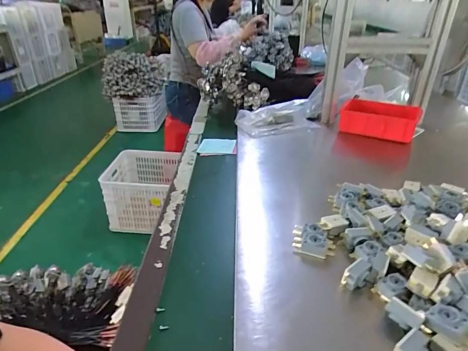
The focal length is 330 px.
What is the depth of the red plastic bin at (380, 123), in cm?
90.2
